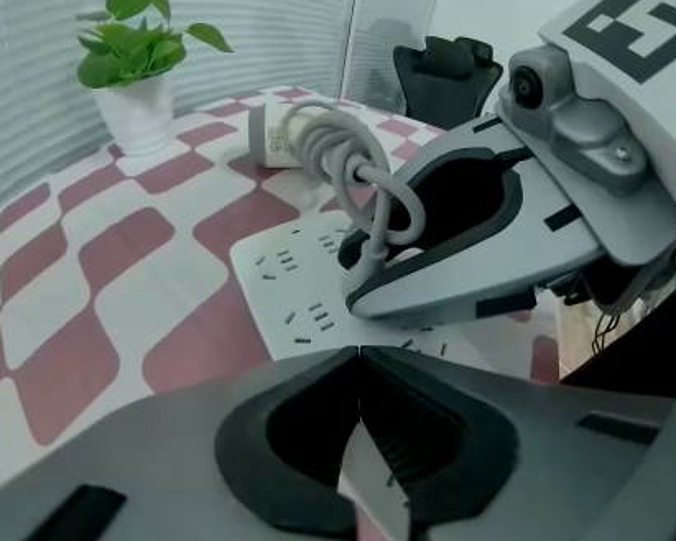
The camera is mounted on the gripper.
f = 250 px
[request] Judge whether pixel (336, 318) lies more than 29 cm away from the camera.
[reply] No
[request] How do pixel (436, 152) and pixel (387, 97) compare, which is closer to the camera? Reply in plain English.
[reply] Between pixel (436, 152) and pixel (387, 97), the one closer to the camera is pixel (436, 152).
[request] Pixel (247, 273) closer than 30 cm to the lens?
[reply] Yes
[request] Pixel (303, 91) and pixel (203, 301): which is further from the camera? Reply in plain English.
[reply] Measured from the camera, the farther of pixel (303, 91) and pixel (203, 301) is pixel (303, 91).
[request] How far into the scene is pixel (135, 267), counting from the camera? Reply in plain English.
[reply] The distance from the camera to pixel (135, 267) comes out to 16.4 cm.
